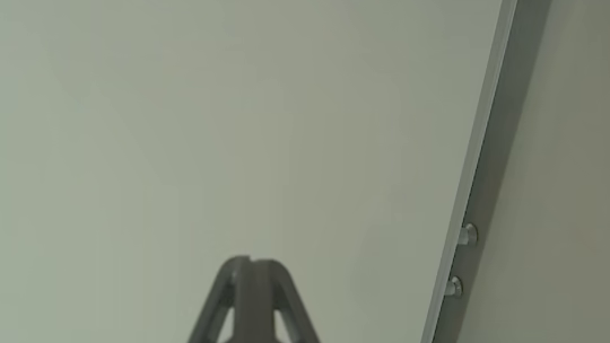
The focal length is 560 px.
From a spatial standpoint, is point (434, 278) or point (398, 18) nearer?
point (398, 18)

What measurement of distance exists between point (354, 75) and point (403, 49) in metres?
0.067

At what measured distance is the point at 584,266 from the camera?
27.53 inches

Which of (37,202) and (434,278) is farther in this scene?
(434,278)

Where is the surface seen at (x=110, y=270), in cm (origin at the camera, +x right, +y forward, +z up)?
(-27.8, 76.1, -14.1)

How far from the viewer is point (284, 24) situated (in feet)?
2.248

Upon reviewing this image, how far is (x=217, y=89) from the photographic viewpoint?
0.699m

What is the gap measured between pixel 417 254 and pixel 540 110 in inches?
10.27

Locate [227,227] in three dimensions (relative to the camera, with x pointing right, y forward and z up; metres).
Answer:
(-0.109, 0.776, -0.079)

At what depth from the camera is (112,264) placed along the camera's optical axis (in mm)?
757

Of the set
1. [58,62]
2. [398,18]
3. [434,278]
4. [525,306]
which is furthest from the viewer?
[434,278]

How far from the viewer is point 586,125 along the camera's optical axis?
0.701m

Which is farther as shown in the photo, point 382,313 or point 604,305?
point 382,313

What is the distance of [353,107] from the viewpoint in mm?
746

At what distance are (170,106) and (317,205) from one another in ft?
0.818

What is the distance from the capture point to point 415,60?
0.736 meters

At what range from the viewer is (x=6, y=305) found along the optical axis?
73.7cm

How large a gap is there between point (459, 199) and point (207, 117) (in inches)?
15.13

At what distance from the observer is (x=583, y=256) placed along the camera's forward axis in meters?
0.700

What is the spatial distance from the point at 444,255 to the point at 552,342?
0.635ft

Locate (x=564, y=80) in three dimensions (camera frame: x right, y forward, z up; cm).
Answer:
(31.8, 74.2, 11.0)

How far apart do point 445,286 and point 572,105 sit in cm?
32.9

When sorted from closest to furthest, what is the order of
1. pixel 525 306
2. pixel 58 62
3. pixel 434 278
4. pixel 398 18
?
pixel 58 62 → pixel 398 18 → pixel 525 306 → pixel 434 278
